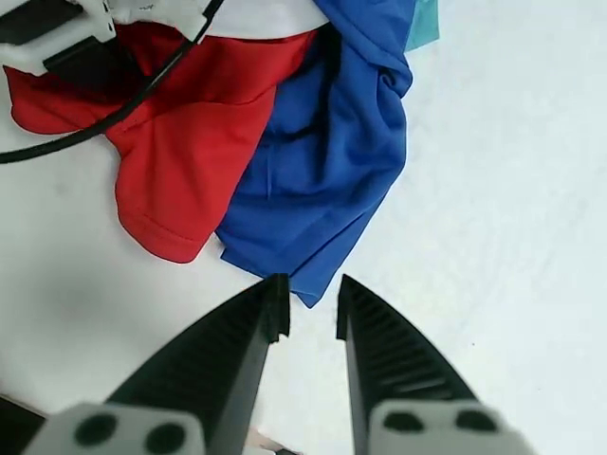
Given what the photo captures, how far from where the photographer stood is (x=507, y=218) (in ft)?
0.851

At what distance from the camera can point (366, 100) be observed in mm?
222

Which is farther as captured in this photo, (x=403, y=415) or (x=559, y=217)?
(x=559, y=217)

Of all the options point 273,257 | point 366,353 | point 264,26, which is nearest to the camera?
point 366,353

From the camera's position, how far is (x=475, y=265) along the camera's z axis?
0.264 metres

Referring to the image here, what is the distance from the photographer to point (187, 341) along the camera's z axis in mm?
101

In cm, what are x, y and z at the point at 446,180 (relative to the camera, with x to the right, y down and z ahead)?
(7.9, -2.8, 25.4)

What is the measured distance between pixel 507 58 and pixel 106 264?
0.859ft

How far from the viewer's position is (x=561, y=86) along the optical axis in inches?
9.70

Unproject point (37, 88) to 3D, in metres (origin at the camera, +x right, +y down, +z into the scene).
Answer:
(-0.139, -0.070, 0.215)

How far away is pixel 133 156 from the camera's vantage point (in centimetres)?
22.6

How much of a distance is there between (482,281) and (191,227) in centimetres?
17.7

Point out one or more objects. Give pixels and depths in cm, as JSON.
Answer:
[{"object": "blue shirt", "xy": [322, 153], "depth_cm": 23.5}]

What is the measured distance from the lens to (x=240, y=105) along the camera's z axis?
21.9 centimetres

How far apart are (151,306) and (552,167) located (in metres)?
0.255

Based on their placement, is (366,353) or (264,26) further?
(264,26)

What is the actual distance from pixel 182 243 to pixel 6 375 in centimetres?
15.2

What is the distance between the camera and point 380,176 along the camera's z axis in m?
0.237
